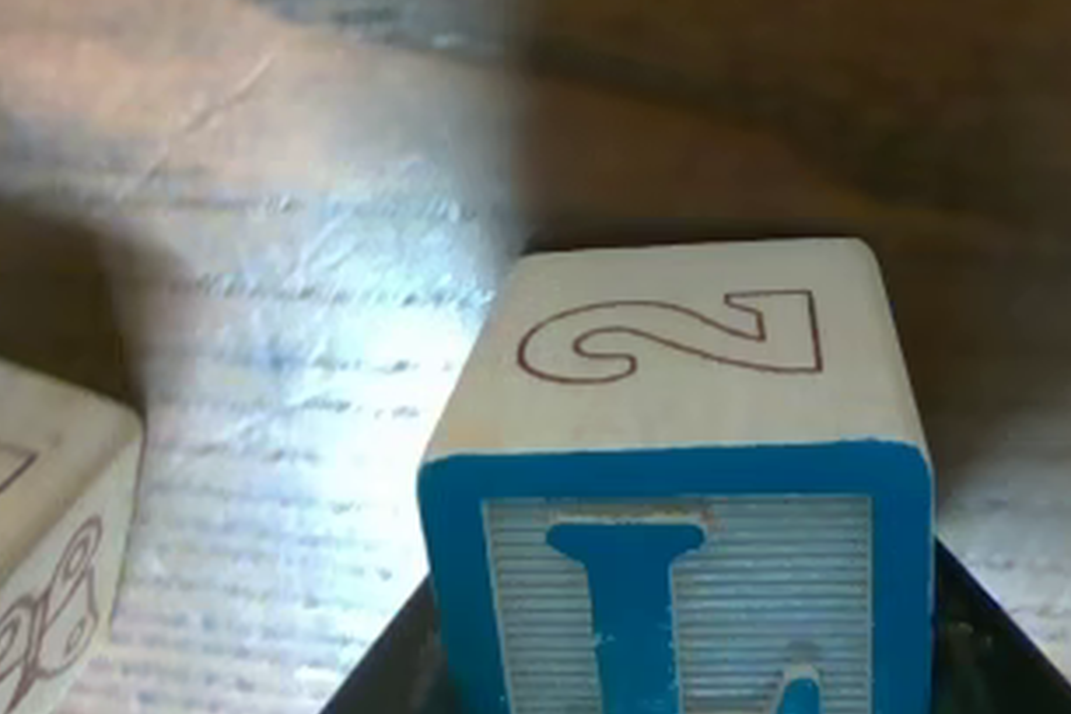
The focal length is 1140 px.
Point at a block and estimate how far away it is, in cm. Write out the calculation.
Pixel: (677, 491)
Opposite edges: (429, 540), (933, 534)
Size in pixels = √((933 − 429)² + (540 − 534)²) = 504 px
Real size ≈ 3.1 cm
Depth = focal length × real size / size in pixels = 1140 × 3.1 / 504 = 7.0 cm
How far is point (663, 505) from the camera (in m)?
0.069
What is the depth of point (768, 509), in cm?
6.8
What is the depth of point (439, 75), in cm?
9.1
